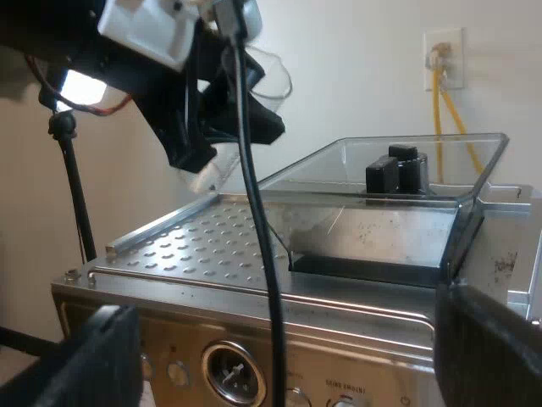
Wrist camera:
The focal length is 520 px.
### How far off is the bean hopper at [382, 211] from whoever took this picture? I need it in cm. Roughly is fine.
I'd estimate 29 cm.

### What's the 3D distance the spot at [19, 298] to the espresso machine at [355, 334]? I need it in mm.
Estimated: 2168 mm.

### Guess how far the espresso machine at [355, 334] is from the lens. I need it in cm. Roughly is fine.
Roughly 25 cm from the viewpoint.

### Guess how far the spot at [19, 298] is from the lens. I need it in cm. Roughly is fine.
Approximately 211 cm.

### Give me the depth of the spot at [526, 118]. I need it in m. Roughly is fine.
1.02 m, roughly.

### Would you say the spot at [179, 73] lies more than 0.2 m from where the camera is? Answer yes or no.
yes

